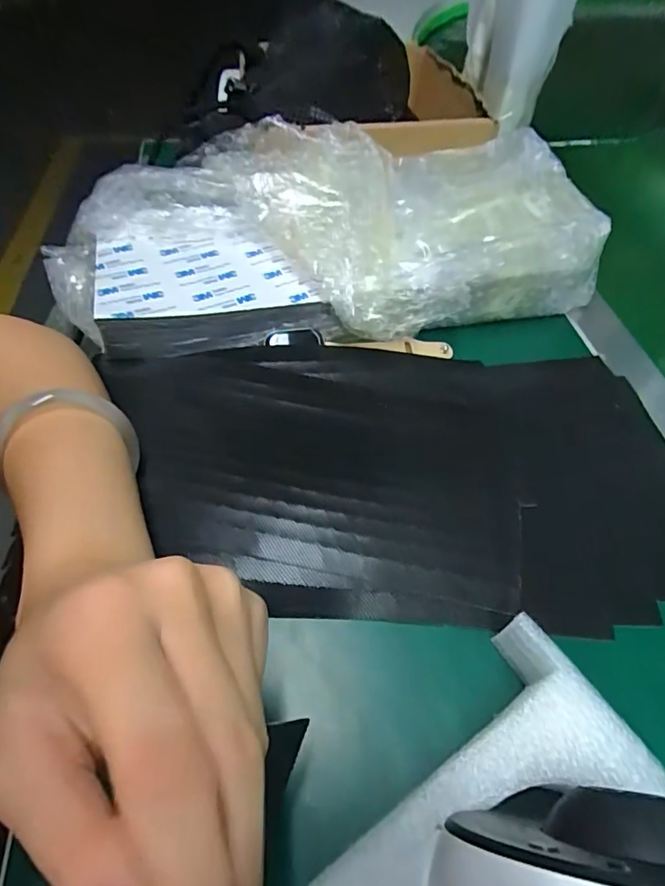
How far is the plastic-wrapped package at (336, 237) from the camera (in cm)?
34.2
